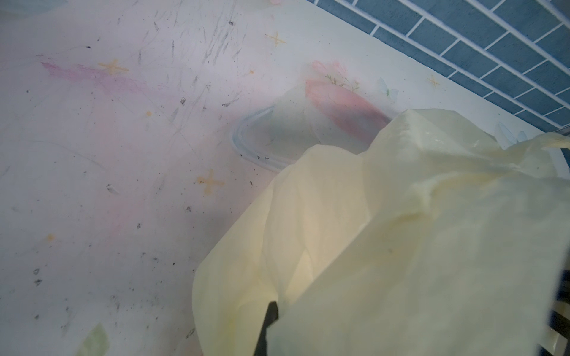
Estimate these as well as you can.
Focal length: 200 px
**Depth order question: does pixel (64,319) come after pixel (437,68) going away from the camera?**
no

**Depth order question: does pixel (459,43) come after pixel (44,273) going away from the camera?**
yes

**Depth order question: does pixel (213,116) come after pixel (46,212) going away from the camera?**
yes

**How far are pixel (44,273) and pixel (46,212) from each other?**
about 1.5 inches

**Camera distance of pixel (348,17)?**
about 14.8 inches

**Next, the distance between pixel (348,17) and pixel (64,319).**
about 20.8 inches

